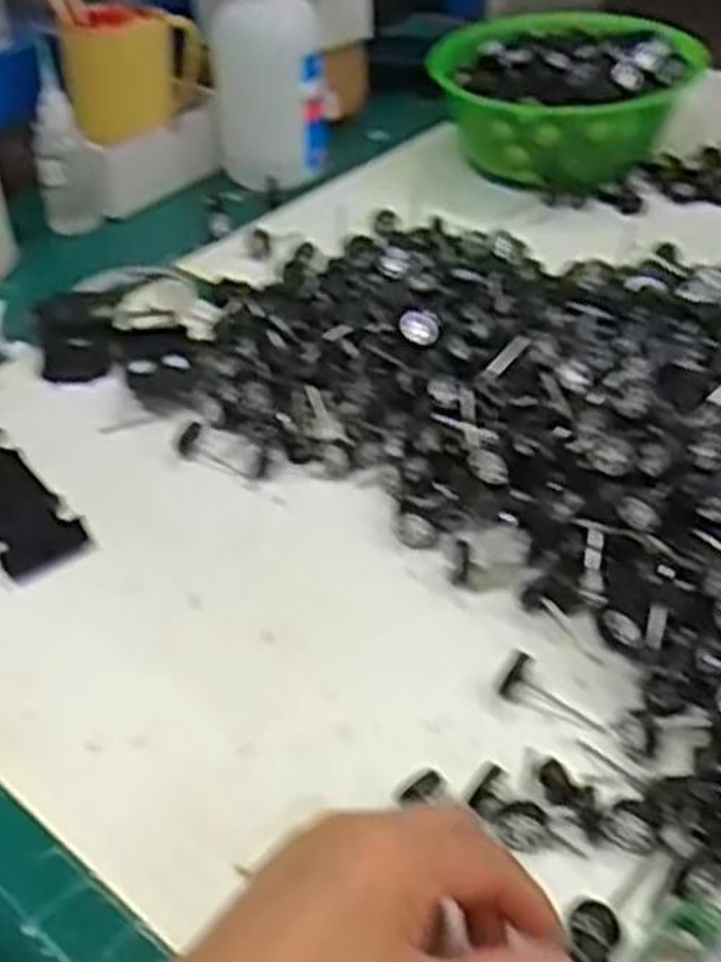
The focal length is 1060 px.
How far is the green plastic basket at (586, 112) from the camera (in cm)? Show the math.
Edge pixels: (426, 64), (710, 64)
Real size: about 21.6 cm
Size in pixels = 710 - 426 = 284 px
Distance from the camera = focal length * real size / size in pixels = 1060 * 21.6 / 284 = 80.6 cm
